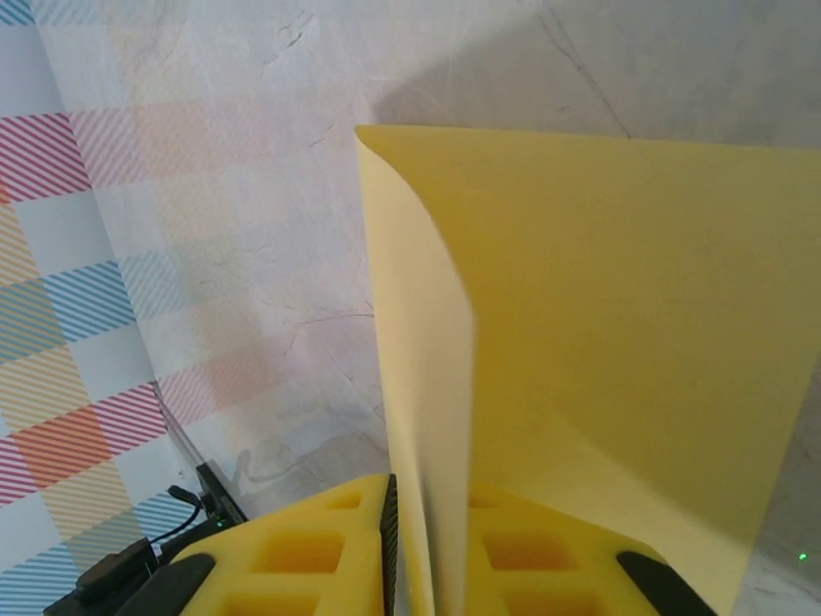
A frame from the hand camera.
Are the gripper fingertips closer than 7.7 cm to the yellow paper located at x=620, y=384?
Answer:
Yes
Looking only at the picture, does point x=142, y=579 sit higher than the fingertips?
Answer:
No
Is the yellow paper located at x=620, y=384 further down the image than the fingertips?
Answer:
No
